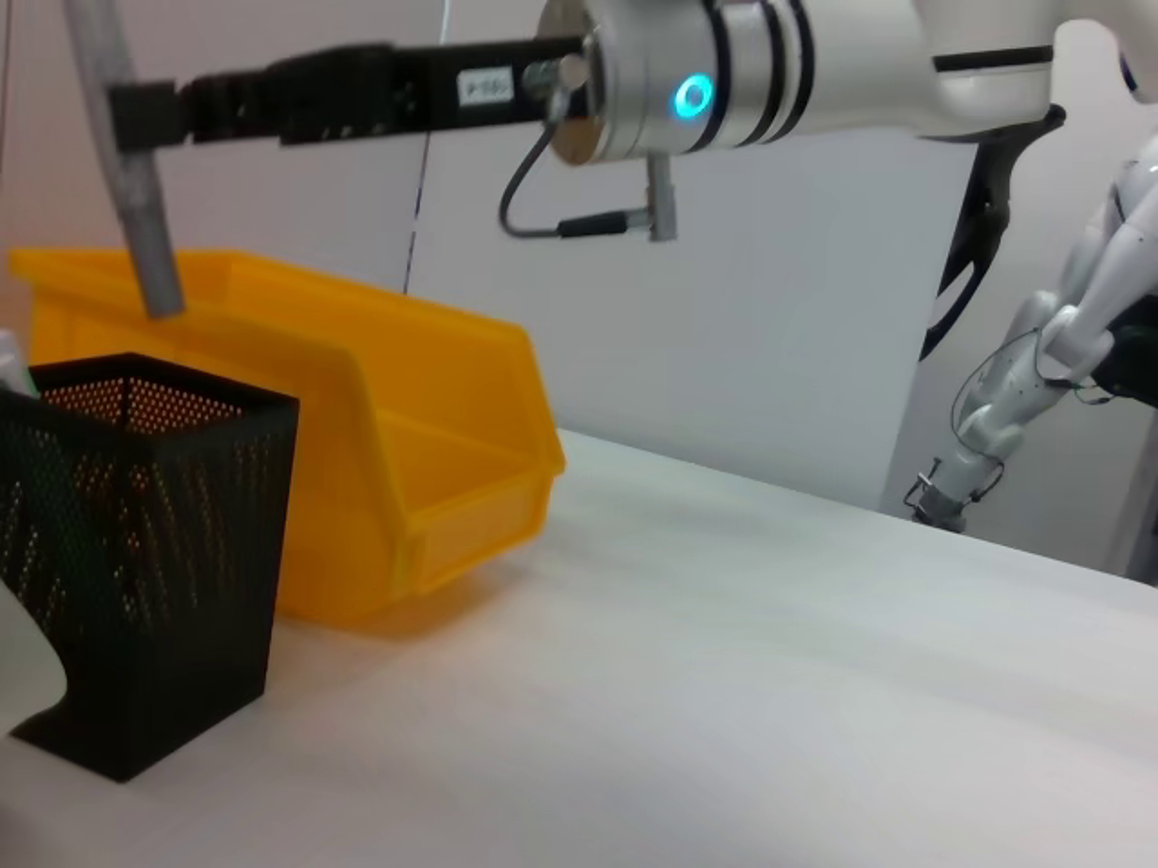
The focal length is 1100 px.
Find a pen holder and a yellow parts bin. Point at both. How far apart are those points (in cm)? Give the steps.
Pen holder: pixel (147, 469), depth ≈ 30.9 cm
Yellow parts bin: pixel (427, 465), depth ≈ 55.1 cm
Difference in the image plane ≈ 4.7 cm
Depth difference = 55.1 − 30.9 = 24.2 cm
Total distance = √(difference in the image plane² + depth difference²) = √(4.7² + 24.2²) = 24.7 cm
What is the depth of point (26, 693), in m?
0.278
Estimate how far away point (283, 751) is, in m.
0.365
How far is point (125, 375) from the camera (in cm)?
39.0
